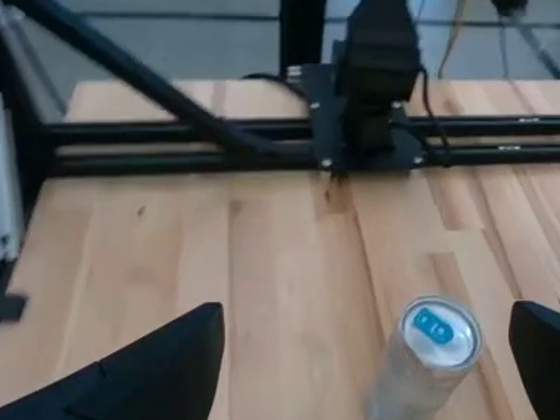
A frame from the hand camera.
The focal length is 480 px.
**Question:** Estimate the straight-line distance from the gripper tips to the canned beverage. Tell me briefly.
**Answer:** It's 0.18 m.

